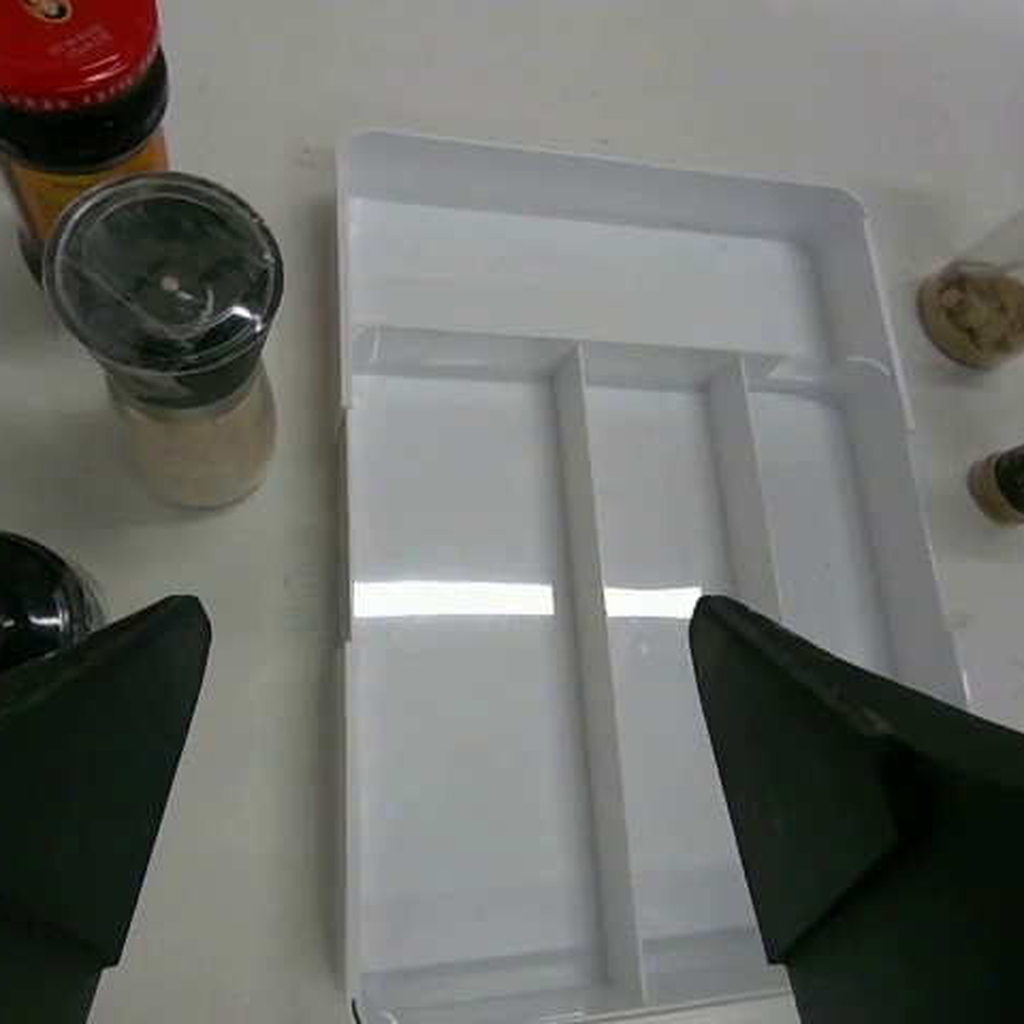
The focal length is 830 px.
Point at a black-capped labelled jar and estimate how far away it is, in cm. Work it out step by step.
Pixel: (163, 272)
Endpoints: (106, 373), (281, 289)
Size in pixels = √((281 − 106)² + (373 − 289)²) = 194 px
Physical size ≈ 5.3 cm
Distance from the camera = focal length × physical size / size in pixels = 830 × 5.3 / 194 = 22.7 cm
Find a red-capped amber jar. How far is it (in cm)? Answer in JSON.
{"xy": [54, 80], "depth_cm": 23.2}
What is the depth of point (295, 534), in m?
0.347
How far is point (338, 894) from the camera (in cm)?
30.9
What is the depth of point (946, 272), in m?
0.461
